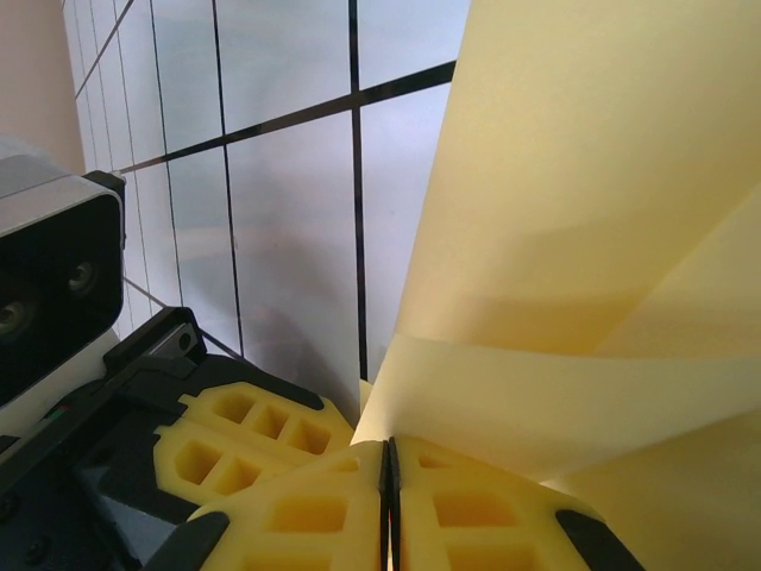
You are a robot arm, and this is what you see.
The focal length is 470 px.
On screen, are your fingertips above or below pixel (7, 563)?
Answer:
above
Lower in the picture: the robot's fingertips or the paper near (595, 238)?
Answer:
the robot's fingertips
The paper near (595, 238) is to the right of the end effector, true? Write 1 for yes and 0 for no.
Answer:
1
